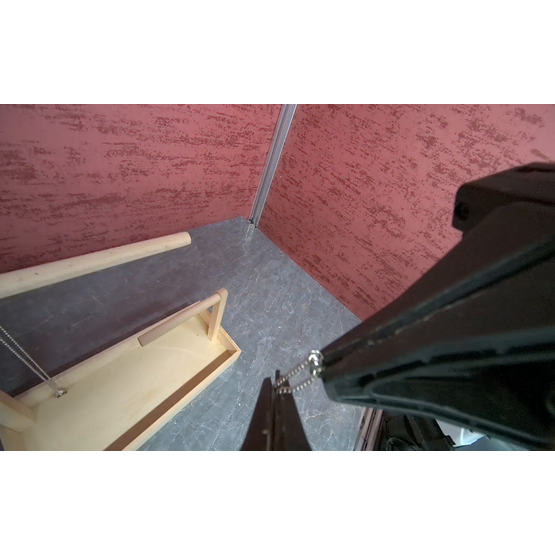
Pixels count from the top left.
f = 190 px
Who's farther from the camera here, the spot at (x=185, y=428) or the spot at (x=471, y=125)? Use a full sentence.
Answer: Between the spot at (x=185, y=428) and the spot at (x=471, y=125), the one lying at greater depth is the spot at (x=471, y=125).
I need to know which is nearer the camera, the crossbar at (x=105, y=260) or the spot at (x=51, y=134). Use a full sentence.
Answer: Of the crossbar at (x=105, y=260) and the spot at (x=51, y=134), the camera is closer to the crossbar at (x=105, y=260).
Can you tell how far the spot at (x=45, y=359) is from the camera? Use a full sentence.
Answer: The camera depth at the spot at (x=45, y=359) is 32.2 cm.
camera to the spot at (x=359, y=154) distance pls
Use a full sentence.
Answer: The camera sees the spot at (x=359, y=154) at a depth of 57.7 cm.
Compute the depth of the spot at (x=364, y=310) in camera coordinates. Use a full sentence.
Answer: The spot at (x=364, y=310) has a depth from the camera of 73.1 cm.
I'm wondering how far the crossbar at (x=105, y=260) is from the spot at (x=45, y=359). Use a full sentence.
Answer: The spot at (x=45, y=359) and the crossbar at (x=105, y=260) are 27.5 cm apart.
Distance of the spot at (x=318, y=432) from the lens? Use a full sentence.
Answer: The depth of the spot at (x=318, y=432) is 40.3 cm.
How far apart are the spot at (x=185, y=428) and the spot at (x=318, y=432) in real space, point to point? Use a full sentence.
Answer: The spot at (x=185, y=428) and the spot at (x=318, y=432) sit about 26.0 cm from each other.
